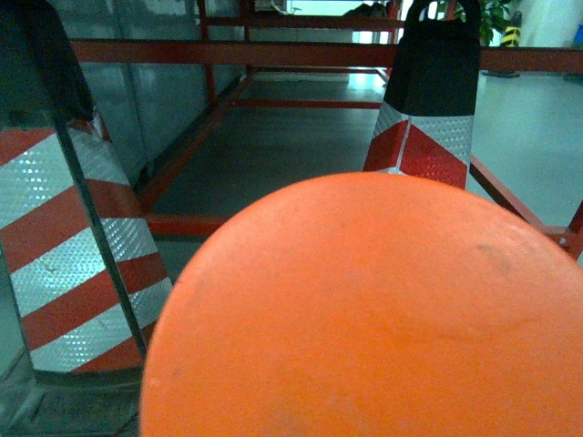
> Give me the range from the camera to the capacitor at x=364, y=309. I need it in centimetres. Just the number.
6.7
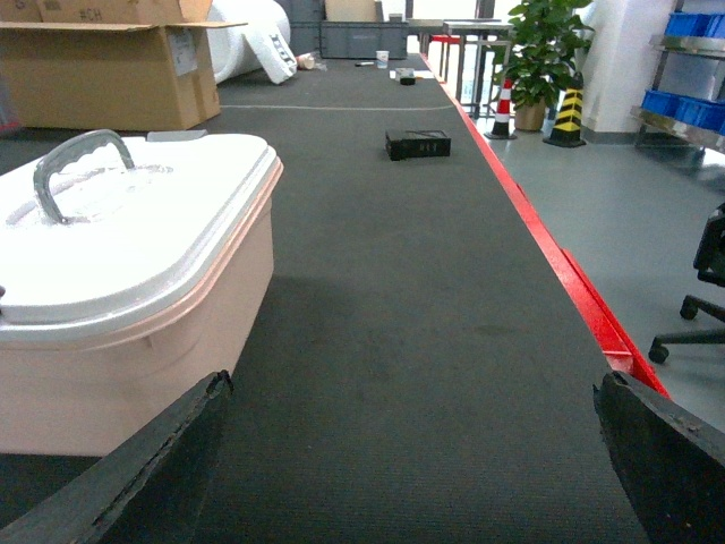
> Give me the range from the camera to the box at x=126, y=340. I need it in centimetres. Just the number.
23.7
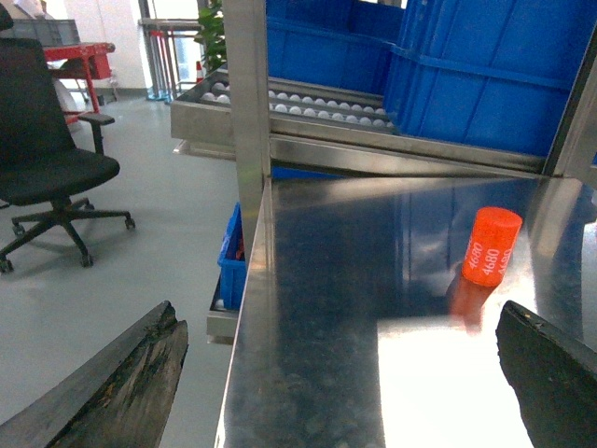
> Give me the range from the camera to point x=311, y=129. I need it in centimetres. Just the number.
73.6
